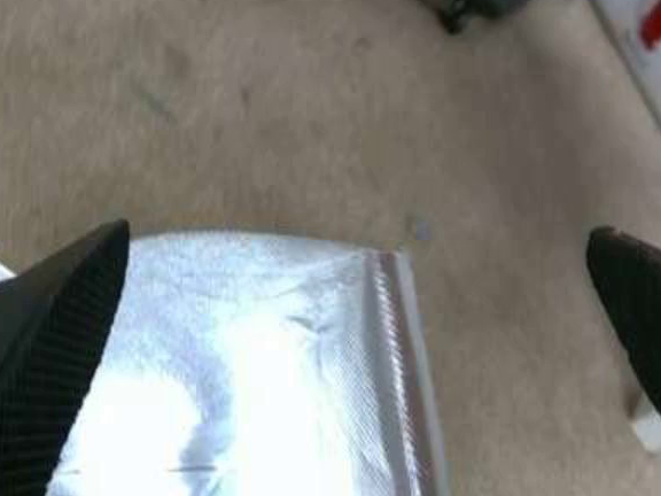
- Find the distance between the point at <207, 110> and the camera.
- Roughly 55.4 cm from the viewpoint.
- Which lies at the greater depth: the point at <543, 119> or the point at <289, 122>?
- The point at <543, 119> is deeper.
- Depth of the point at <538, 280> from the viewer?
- Maybe 66.5 cm.
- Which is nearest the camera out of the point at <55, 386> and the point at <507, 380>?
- It's the point at <55, 386>.
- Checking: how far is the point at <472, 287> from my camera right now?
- That's 61.5 cm.
